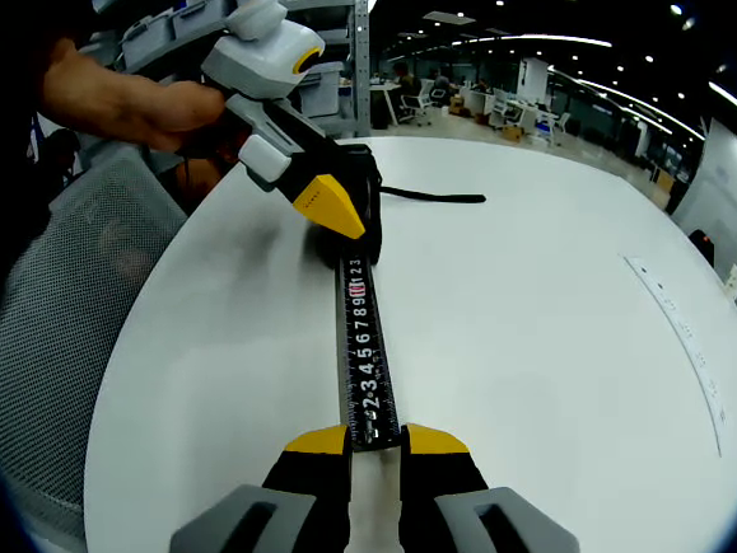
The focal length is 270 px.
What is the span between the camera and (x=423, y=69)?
4.286 metres

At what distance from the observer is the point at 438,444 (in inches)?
3.19

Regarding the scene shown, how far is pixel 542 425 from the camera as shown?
0.383 ft

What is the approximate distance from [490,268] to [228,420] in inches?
8.97

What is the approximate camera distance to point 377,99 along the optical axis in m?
3.272

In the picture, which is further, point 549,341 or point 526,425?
point 549,341

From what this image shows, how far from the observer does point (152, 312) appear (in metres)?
0.187

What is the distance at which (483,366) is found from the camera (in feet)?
0.493

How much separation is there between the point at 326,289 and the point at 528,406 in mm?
162

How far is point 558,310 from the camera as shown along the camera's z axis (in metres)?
0.180

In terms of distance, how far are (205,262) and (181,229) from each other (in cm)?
11.5

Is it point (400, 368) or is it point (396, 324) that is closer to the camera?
point (400, 368)

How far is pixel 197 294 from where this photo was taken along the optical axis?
201 mm

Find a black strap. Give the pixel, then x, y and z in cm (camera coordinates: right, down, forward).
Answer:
(432, 198), at (7.4, -9.3, 30.4)

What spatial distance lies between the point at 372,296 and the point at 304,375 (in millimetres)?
64

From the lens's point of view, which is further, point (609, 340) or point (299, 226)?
point (299, 226)

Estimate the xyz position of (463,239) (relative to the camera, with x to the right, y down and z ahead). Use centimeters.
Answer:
(9.2, -3.6, 24.7)

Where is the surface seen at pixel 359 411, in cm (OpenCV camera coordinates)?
(-0.5, 6.2, 11.3)
